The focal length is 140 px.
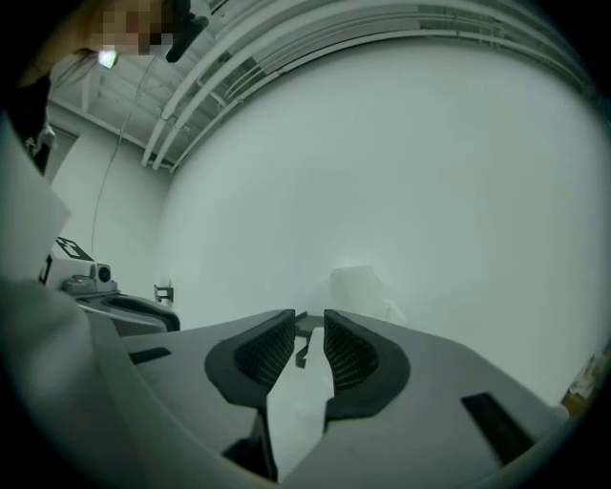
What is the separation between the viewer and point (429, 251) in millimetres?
237

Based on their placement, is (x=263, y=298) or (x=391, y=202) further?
(x=263, y=298)

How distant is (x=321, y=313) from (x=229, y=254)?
38.5 cm

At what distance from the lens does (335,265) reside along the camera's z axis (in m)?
0.318

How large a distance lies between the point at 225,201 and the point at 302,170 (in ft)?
1.265

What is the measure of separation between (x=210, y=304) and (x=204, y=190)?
660 mm

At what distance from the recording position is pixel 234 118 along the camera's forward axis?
898 millimetres

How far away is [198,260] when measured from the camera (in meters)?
0.606

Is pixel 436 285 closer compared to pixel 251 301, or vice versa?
pixel 436 285

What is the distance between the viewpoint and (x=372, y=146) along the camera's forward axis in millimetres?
337

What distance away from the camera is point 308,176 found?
16.04 inches

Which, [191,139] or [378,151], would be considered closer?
[378,151]

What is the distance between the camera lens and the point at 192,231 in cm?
70.7

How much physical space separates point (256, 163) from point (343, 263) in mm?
530

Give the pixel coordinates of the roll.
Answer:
(358, 287)

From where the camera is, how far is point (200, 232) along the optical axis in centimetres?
65.2

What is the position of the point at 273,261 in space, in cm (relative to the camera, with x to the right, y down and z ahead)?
(-9.2, 5.5, 39.6)

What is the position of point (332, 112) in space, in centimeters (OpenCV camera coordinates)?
(9.9, -48.9, 43.4)
